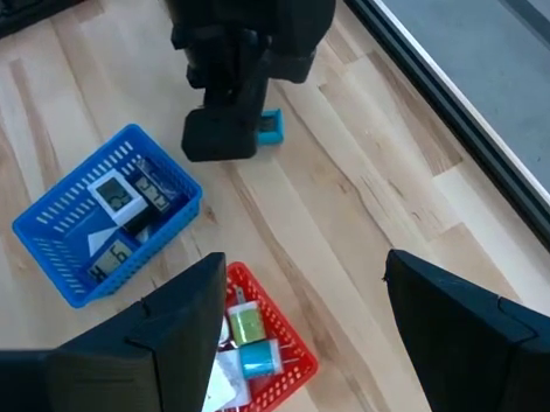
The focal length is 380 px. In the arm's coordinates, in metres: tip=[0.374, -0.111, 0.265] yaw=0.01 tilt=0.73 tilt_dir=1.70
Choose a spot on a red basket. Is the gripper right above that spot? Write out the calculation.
Red basket: pixel (280, 349)
Where the gripper would land: (322, 331)
Error right in the picture ~ -0.037 m
Error up in the picture ~ -0.017 m
Picture right, in the arm's axes = (cos(yaw), sin(yaw)) = (cos(0.01), sin(0.01)) = (1.000, 0.010)
Picture up, in the arm's axes = (-sin(yaw), cos(yaw)) = (-0.010, 1.000)
Move = error right * picture right + error up * picture up = -0.037 * (1.000, 0.010) + (-0.017) * (-0.010, 1.000) = (-0.037, -0.017) m
Goal = tip + move = (0.374, -0.111) + (-0.037, -0.017) = (0.337, -0.128) m
Distance to move = sqrt((-0.037)**2 + (-0.017)**2) = 0.041 m
Lined up (within 0.02 m)? 0.041 >= 0.02, so no
